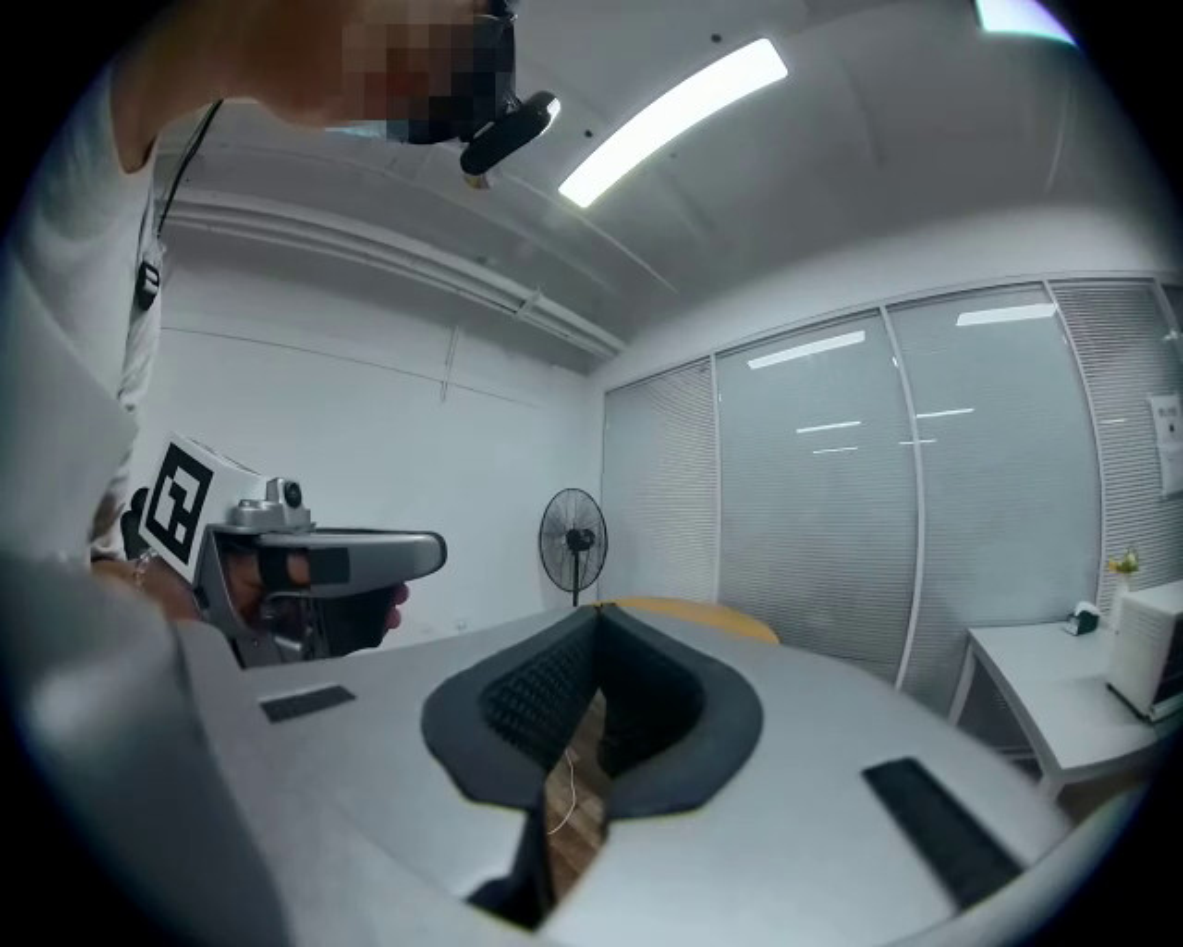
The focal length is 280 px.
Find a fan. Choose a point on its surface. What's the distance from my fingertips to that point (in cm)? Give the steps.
Where the fingertips would meet: at (576, 605), depth ≈ 10.7 cm
Fan: at (573, 533), depth ≈ 214.0 cm
Ahead = object depth - fingertip depth = 214.0 - 10.7 = 203.3 cm
Right of the fingertips ≈ -14.5 cm
Down from the fingertips ≈ 41.5 cm
Distance = √(ahead² + right² + down²) = √(203.3² + (-14.5)² + 41.5²) = 208.0 cm
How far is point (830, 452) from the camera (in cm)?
122.0
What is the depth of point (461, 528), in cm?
193.0
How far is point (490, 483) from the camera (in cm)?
209.1
